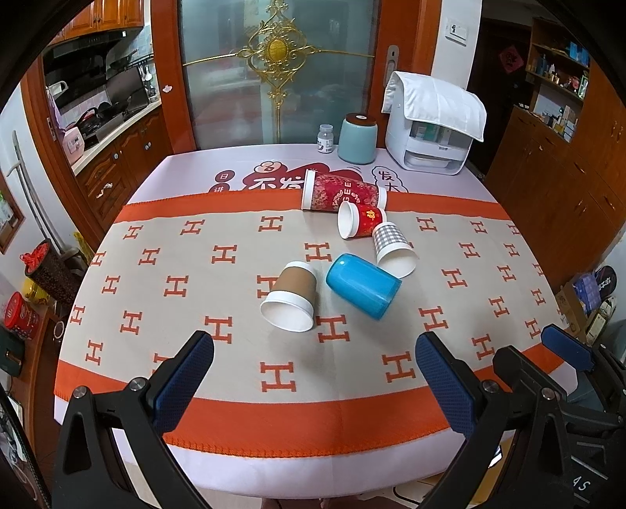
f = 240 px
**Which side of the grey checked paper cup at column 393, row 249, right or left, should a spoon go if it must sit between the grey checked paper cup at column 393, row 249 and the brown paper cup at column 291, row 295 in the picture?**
Left

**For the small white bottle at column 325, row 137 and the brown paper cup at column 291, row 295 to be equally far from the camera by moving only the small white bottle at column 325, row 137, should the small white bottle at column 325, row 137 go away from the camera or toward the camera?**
Toward the camera

